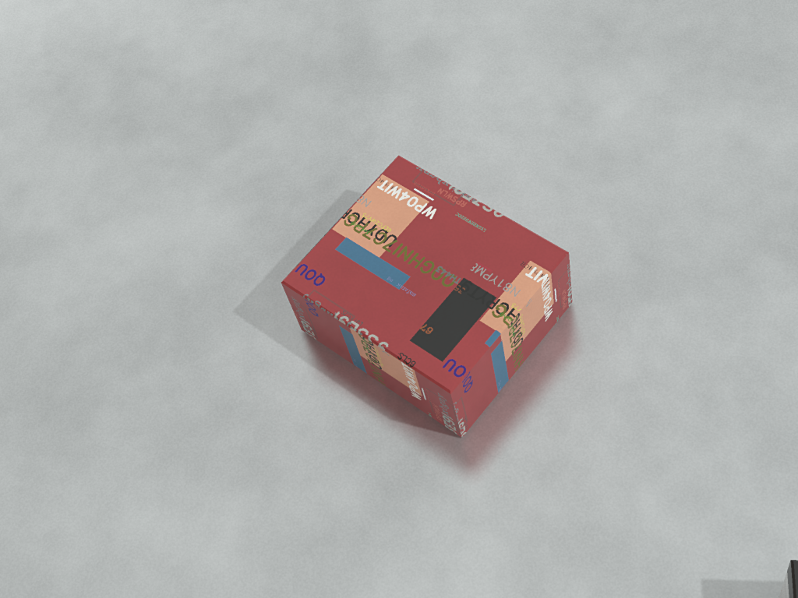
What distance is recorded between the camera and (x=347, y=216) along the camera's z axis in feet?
1.638

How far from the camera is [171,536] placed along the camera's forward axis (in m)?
0.484

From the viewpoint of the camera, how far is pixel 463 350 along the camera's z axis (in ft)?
1.517

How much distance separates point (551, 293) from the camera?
48.4 cm

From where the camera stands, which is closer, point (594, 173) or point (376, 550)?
point (376, 550)

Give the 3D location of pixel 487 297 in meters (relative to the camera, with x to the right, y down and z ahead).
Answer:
(0.032, 0.000, 0.472)

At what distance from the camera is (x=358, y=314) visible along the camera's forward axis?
476 mm

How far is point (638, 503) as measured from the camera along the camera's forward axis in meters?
0.464

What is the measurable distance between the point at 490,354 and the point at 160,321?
0.480 ft

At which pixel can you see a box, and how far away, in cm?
[431, 293], 47.6 cm

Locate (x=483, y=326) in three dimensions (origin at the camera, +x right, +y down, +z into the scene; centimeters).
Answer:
(3.0, 1.0, 46.6)

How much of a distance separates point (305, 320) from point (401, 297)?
0.048 meters

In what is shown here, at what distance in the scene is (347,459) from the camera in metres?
0.489

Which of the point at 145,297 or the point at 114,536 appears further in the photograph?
the point at 145,297

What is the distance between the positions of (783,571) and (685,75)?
0.720 ft

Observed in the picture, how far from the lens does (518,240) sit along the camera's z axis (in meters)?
0.482

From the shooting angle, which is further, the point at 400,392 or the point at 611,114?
the point at 611,114

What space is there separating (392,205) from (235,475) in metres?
0.118
